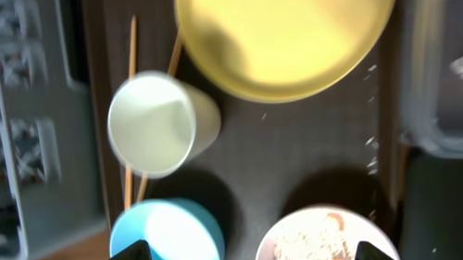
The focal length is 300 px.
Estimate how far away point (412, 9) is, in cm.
24.5
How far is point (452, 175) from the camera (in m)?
0.25
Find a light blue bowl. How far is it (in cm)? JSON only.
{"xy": [172, 222], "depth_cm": 32.8}
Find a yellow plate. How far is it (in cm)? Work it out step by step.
Position in the image: (275, 43)
Endpoints: (186, 47), (371, 47)
Size in the image = 371 − 186 = 185 px
Actual size ≈ 16.4 cm
Depth = focal length × actual size ÷ size in the image = 300 × 16.4 ÷ 185 = 26.6 cm
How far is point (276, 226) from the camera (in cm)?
27.5
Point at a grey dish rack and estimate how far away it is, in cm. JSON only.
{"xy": [31, 204], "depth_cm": 27.1}
